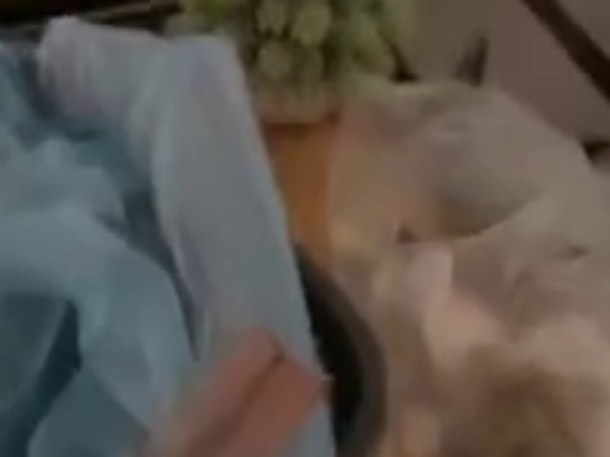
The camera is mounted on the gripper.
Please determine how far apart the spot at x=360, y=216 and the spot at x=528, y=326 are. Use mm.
Around 123 millimetres
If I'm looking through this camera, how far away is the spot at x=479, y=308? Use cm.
Around 47.7 centimetres
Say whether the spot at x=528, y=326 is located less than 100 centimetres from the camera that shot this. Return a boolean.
True
